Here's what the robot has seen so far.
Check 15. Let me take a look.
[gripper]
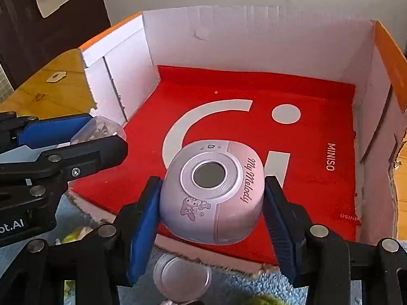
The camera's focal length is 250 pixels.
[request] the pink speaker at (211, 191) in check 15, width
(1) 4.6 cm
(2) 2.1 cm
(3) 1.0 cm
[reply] 1
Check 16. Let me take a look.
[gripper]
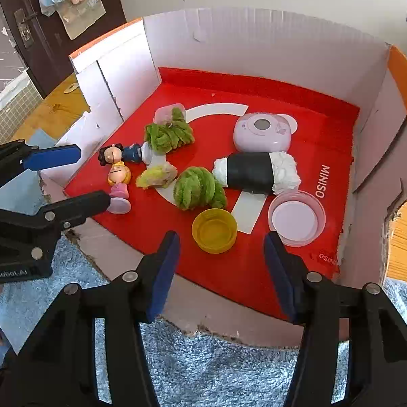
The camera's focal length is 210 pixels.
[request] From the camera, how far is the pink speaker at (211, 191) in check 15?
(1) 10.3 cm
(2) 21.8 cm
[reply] 1
